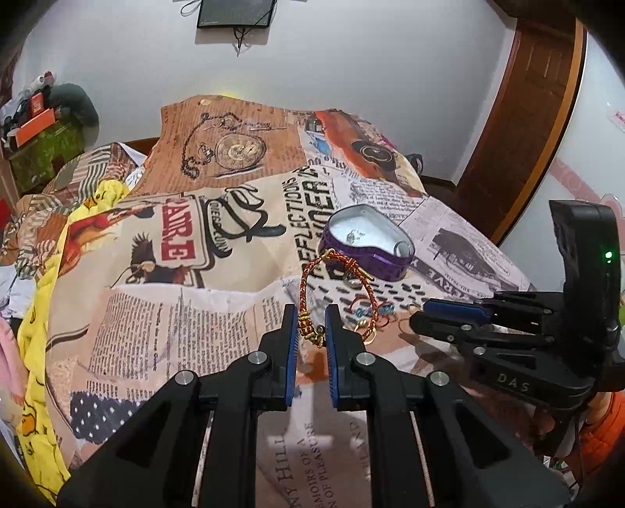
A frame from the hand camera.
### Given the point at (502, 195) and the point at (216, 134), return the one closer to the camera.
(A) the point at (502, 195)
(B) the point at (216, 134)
B

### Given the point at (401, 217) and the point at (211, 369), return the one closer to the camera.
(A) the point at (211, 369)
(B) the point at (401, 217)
A

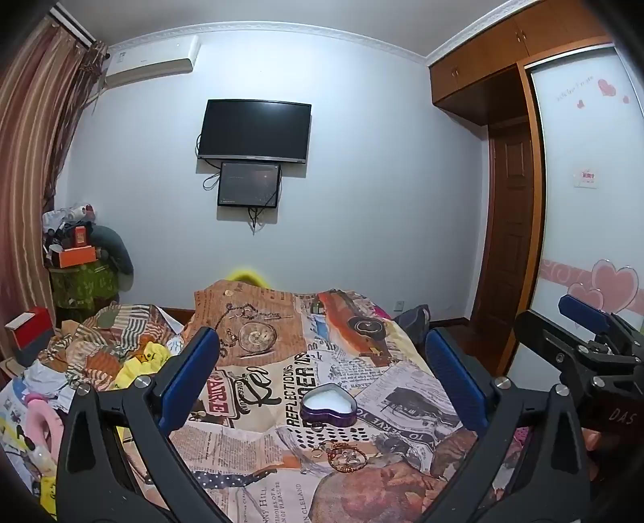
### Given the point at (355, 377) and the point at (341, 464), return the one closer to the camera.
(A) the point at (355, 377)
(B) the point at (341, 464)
B

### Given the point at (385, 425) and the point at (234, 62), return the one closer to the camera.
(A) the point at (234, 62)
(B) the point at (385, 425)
B

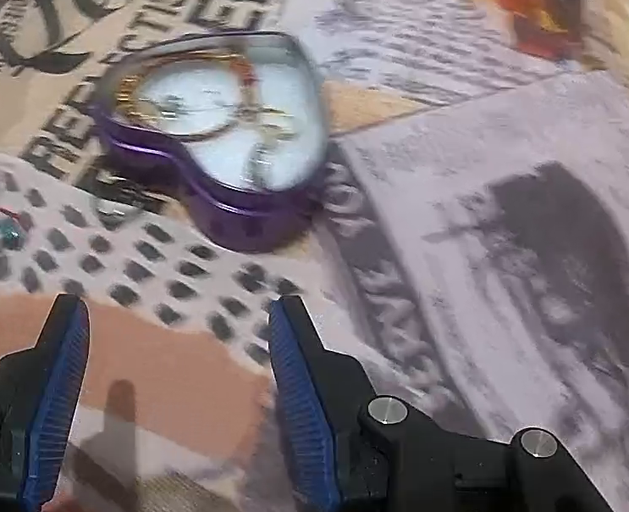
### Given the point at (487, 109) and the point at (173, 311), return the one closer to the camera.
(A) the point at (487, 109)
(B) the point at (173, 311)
B

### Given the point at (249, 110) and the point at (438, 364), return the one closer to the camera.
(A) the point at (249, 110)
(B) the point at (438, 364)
B

